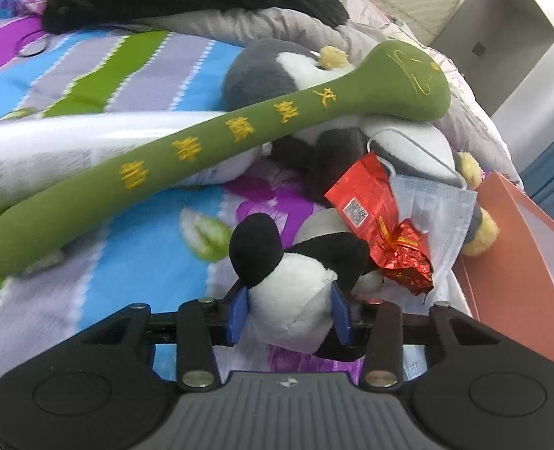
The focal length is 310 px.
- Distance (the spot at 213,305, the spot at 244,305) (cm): 2.9
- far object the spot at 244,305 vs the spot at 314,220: spot at 314,220
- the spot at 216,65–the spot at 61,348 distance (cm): 37.2
